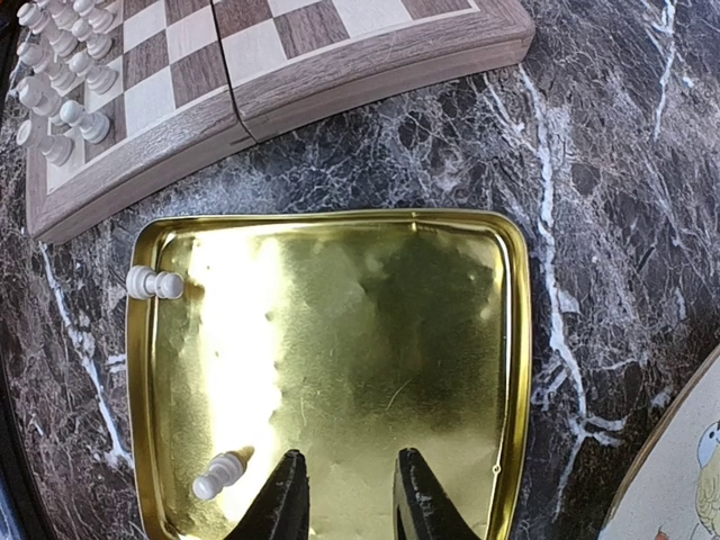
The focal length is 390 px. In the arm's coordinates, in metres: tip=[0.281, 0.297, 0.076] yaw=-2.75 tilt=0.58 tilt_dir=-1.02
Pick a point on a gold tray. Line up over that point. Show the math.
Gold tray: at (349, 338)
Going straight down, the gripper lands at: (367, 414)
Offset right in the picture ≈ -0.007 m
Offset up in the picture ≈ 0.032 m
Picture right, in the arm's axes = (cos(yaw), sin(yaw)) = (cos(-2.75), sin(-2.75)) = (-0.924, -0.382)
Picture up, in the arm's axes = (-sin(yaw), cos(yaw)) = (0.382, -0.924)
Move = offset right × picture right + offset up × picture up = -0.007 × (-0.924, -0.382) + 0.032 × (0.382, -0.924) = (0.019, -0.027) m
Target = tip + move = (0.281, 0.297) + (0.019, -0.027) = (0.300, 0.270) m
Distance to move = √(0.019² + (-0.027)²) = 0.033 m
Lined up to begin with (within 0.02 m)? 0.033 ≥ 0.02, so no
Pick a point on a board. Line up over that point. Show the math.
Board: at (221, 75)
Going straight down, the gripper lands at: (367, 414)
Offset right in the picture ≈ -0.063 m
Offset up in the picture ≈ 0.149 m
Picture right, in the arm's axes = (cos(yaw), sin(yaw)) = (cos(-2.75), sin(-2.75)) = (-0.924, -0.382)
Picture up, in the arm's axes = (-sin(yaw), cos(yaw)) = (0.382, -0.924)
Move = offset right × picture right + offset up × picture up = -0.063 × (-0.924, -0.382) + 0.149 × (0.382, -0.924) = (0.115, -0.114) m
Target = tip + move = (0.281, 0.297) + (0.115, -0.114) = (0.396, 0.183) m
Distance to move = √(0.115² + (-0.114)²) = 0.162 m
Lined up to begin with (within 0.02 m)? 0.162 ≥ 0.02, so no
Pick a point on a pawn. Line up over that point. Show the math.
Pawn: at (93, 124)
Going straight down, the gripper lands at: (367, 414)
Offset right in the picture ≈ -0.130 m
Offset up in the picture ≈ 0.133 m
Picture right, in the arm's axes = (cos(yaw), sin(yaw)) = (cos(-2.75), sin(-2.75)) = (-0.924, -0.382)
Picture up, in the arm's axes = (-sin(yaw), cos(yaw)) = (0.382, -0.924)
Move = offset right × picture right + offset up × picture up = -0.130 × (-0.924, -0.382) + 0.133 × (0.382, -0.924) = (0.171, -0.073) m
Target = tip + move = (0.281, 0.297) + (0.171, -0.073) = (0.452, 0.224) m
Distance to move = √(0.171² + (-0.073)²) = 0.186 m
Lined up to begin with (within 0.02 m)? 0.186 ≥ 0.02, so no
